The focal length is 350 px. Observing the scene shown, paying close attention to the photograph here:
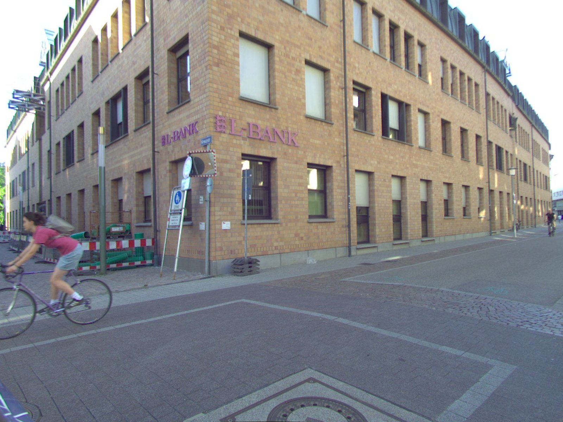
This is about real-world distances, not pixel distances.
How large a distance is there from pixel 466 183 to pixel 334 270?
1661 centimetres

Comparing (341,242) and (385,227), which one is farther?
(385,227)

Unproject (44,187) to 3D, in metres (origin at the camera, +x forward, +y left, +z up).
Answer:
(27.88, 19.20, 1.85)

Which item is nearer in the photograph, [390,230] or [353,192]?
[353,192]

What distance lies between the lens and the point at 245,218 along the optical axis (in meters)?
11.0

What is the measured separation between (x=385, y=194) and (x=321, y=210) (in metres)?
4.05

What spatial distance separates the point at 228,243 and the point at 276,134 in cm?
398

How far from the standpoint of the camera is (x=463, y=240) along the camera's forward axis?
22857 mm

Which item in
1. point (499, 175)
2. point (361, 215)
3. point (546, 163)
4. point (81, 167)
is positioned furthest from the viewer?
point (546, 163)

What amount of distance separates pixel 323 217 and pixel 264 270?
12.5 feet

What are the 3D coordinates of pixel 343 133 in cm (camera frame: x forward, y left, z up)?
(1434, -250, 304)

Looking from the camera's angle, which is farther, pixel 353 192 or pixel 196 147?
pixel 353 192

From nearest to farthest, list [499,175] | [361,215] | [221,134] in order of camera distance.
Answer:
[221,134], [361,215], [499,175]

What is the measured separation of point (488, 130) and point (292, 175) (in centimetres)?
2279

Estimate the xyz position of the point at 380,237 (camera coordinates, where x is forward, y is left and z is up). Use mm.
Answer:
(16044, -4467, -1174)

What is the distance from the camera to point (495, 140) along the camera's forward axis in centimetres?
2928

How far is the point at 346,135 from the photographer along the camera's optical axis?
14.4 meters

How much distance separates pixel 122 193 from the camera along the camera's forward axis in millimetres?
15768

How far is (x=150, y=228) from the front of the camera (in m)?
12.8

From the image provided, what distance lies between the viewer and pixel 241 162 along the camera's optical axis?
10687 mm

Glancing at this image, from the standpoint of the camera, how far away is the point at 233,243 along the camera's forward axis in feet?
33.9

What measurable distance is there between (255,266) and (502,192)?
2856 cm

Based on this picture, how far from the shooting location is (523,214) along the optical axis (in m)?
38.6
